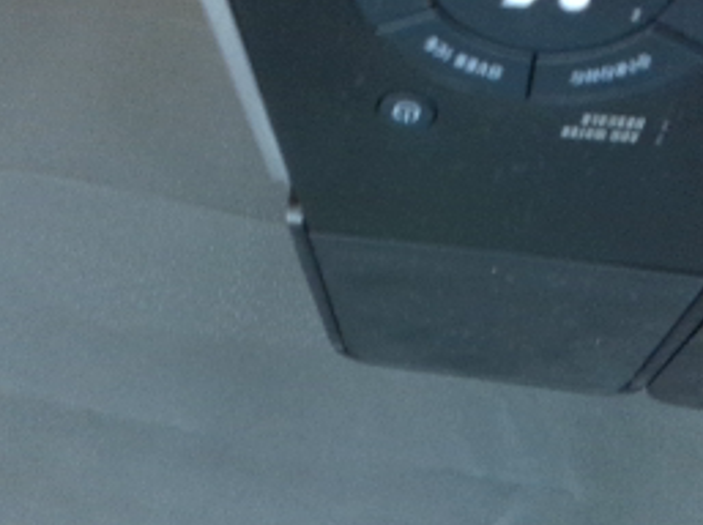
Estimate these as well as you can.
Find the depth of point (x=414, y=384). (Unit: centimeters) Maybe 43.9 cm.
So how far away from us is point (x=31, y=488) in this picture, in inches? About 16.9 in from the camera.
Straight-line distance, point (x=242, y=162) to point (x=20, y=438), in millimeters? Approximately 196 mm.
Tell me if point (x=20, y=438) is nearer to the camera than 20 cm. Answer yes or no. no
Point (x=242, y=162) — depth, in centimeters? Its depth is about 50.8 cm.
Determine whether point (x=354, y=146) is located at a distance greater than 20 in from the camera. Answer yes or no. no
